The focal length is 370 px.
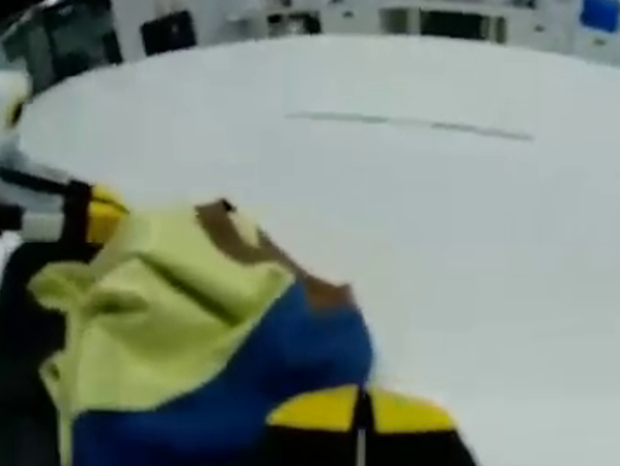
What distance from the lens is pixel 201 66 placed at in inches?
32.68

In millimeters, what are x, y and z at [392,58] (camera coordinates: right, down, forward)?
(158, -351, 654)

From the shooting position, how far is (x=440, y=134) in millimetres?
361

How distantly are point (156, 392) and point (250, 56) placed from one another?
870 millimetres

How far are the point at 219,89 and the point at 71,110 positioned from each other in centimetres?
50.5

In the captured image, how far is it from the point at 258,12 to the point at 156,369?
265.0 cm

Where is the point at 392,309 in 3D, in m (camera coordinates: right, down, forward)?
(0.045, 0.043, 0.196)

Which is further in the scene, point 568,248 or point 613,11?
point 613,11

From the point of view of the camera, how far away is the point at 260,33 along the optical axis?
2899 millimetres

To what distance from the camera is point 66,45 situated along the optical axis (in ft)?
13.34

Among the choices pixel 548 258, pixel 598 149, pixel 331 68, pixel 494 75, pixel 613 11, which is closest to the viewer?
pixel 548 258

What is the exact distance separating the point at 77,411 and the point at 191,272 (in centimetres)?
8.4

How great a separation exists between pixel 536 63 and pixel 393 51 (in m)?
0.32

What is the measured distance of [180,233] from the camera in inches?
7.06

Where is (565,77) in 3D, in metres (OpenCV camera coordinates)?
(0.492, -0.307, 0.532)

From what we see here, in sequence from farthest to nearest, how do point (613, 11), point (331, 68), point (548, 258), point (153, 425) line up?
point (613, 11)
point (331, 68)
point (548, 258)
point (153, 425)

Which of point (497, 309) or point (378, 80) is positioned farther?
point (378, 80)

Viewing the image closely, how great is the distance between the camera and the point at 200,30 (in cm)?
235.6

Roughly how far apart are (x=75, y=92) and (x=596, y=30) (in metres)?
2.67

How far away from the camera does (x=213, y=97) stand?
1.865 ft

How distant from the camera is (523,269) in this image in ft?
0.66

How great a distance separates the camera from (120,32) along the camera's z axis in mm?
2504

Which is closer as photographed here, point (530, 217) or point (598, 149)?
point (530, 217)
